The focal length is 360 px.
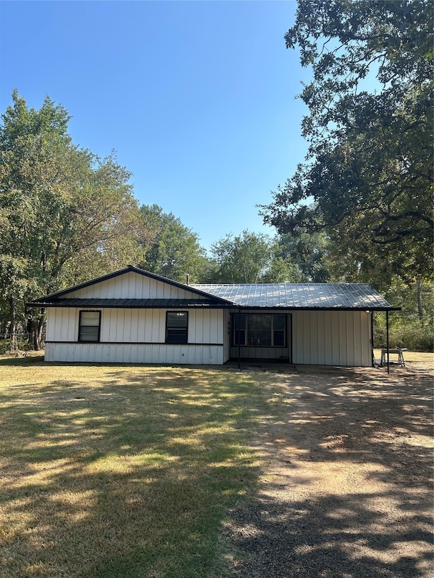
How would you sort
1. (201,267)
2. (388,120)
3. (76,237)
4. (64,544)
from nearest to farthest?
(64,544) → (388,120) → (76,237) → (201,267)

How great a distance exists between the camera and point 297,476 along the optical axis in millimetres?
3914

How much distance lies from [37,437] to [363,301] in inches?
457

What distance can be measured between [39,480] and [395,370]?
1256cm

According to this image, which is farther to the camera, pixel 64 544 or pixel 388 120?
pixel 388 120

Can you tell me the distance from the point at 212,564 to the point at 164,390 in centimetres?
628

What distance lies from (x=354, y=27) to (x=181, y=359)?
37.8 ft

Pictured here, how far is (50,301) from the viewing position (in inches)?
548

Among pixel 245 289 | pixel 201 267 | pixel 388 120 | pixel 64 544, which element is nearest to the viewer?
pixel 64 544

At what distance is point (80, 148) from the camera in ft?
92.1

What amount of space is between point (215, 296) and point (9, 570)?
1102 centimetres

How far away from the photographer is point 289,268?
1521 inches

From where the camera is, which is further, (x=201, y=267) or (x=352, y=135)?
(x=201, y=267)

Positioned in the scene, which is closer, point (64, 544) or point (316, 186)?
point (64, 544)

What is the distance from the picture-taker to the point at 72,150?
26.7 m

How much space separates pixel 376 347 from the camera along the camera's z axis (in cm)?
2294

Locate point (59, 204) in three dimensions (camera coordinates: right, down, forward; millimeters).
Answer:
(-8367, -4462, 18922)

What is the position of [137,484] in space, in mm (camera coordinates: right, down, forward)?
(-795, 1949, 3559)

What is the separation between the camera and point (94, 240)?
69.9 feet

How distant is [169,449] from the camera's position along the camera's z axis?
4.57 meters

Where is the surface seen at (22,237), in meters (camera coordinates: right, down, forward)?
(-9.68, -2.57, 17.77)

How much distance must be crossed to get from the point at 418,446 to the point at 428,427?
45.7 inches

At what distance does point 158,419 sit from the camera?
19.8 ft
